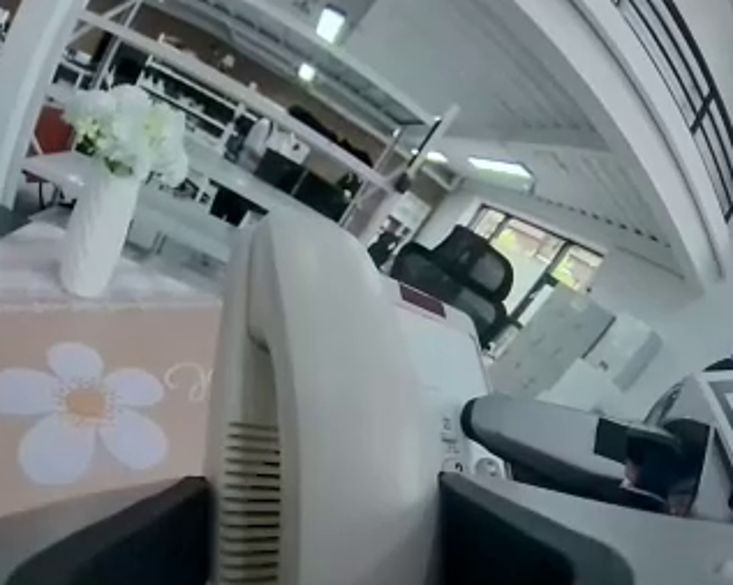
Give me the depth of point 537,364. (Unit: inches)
Estimated at 139.9 inches.

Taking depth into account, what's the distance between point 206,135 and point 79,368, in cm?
Straight line: 656.1 centimeters.

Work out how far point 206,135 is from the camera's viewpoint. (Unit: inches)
It's about 219.6 inches away.

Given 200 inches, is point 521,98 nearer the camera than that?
Yes.

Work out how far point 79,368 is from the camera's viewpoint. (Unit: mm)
Somewhere near 287 millimeters.

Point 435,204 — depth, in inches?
It's roughly 215.9 inches from the lens.

